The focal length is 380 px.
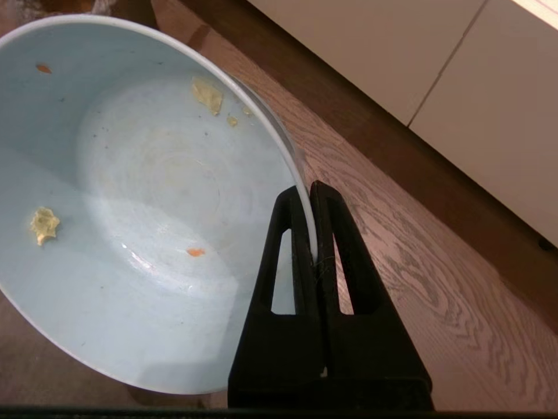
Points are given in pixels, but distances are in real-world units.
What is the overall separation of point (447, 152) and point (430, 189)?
0.424 feet

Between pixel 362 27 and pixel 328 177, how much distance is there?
0.974 ft

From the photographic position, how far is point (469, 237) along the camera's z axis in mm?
759

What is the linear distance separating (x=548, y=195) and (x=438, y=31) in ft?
1.00

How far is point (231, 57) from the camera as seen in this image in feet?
2.94

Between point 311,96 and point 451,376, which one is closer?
point 451,376

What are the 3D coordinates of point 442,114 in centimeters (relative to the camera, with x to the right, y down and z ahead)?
(27.1, -15.7, 62.3)

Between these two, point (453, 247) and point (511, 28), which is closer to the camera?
point (511, 28)

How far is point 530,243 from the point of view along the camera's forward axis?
0.76 m

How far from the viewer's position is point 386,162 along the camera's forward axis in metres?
0.81

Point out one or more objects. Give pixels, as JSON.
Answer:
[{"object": "dish", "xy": [119, 203]}]

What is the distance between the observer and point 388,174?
0.80 meters

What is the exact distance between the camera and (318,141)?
0.82 m

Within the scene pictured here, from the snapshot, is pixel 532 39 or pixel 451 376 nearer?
pixel 532 39

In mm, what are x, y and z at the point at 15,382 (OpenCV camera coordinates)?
(-454, 297, 638)

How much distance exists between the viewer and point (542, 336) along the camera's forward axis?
0.70 meters

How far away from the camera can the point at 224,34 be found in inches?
36.29

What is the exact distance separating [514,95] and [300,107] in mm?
448
